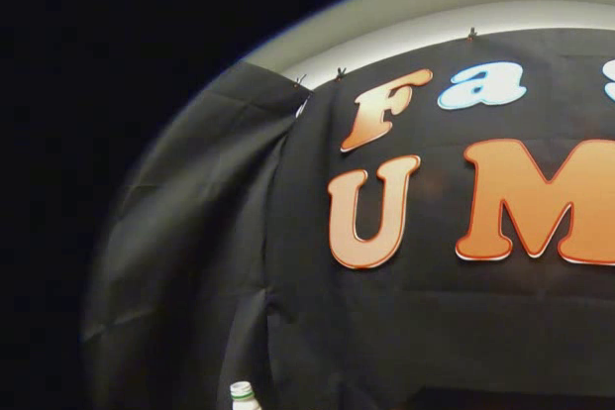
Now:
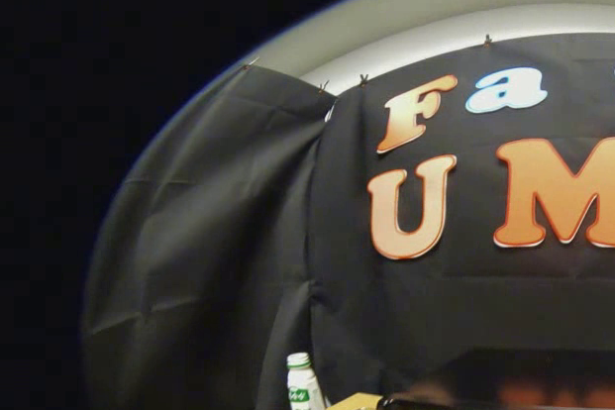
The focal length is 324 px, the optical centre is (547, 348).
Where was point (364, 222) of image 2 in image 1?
[323, 227]
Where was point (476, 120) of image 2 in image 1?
[447, 117]
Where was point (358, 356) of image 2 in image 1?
[316, 369]
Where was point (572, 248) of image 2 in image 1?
[541, 262]
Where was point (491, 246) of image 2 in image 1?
[453, 258]
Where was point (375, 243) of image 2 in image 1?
[333, 250]
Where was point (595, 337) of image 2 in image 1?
[562, 361]
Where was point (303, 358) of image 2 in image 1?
[246, 387]
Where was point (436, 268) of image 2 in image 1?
[394, 281]
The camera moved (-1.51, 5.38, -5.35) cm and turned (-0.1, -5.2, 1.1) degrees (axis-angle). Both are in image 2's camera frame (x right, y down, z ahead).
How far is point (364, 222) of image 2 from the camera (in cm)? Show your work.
In image 1: (323, 227)
Lens distortion: too large to triangulate
Depth ≈ 71.8 cm
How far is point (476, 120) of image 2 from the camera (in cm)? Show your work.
In image 1: (447, 117)
Lens distortion: too large to triangulate
Depth ≈ 61.8 cm
